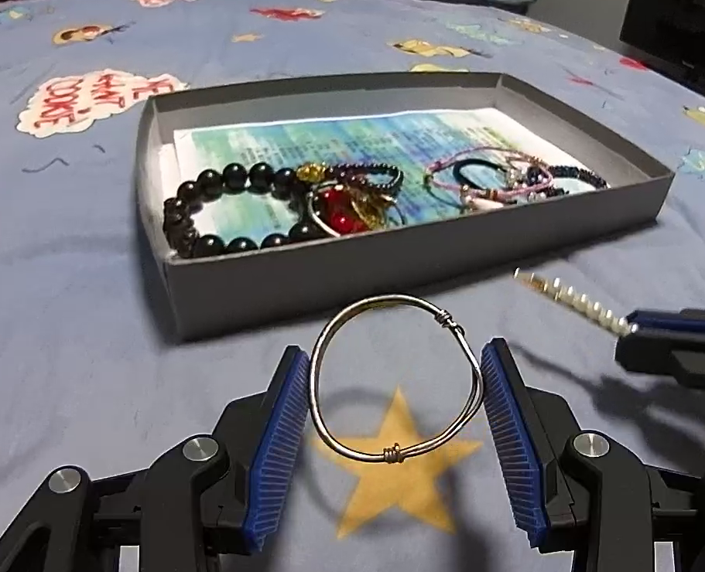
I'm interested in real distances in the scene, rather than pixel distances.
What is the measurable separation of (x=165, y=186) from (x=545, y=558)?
0.812ft

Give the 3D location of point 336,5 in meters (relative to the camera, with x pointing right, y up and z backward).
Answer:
(-0.041, 0.531, -0.799)

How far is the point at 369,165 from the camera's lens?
27.7 centimetres

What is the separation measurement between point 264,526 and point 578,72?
73.2cm

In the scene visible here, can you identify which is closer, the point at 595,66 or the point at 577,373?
the point at 577,373

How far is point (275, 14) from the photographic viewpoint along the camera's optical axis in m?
0.68

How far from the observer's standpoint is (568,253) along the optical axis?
226mm

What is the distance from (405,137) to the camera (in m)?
0.32

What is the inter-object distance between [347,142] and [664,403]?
24.4cm

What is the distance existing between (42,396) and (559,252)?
236 millimetres

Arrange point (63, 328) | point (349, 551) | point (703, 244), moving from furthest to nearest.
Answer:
point (703, 244)
point (63, 328)
point (349, 551)

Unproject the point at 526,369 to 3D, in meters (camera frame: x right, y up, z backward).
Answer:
(0.064, -0.032, -0.169)

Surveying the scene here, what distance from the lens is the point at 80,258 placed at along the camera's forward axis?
19.4cm

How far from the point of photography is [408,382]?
162mm

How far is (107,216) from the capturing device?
21.9 cm

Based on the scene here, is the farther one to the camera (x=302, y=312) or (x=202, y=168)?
(x=202, y=168)

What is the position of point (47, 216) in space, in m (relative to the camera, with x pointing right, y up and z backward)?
(-0.161, 0.032, -0.212)

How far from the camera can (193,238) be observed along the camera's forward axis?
0.647 feet

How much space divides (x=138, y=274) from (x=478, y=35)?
737 mm

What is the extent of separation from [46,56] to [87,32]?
5.13 inches

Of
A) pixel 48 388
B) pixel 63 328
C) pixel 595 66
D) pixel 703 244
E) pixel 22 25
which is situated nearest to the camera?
pixel 48 388

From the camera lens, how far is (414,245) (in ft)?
0.60

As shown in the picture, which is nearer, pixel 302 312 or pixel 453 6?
pixel 302 312
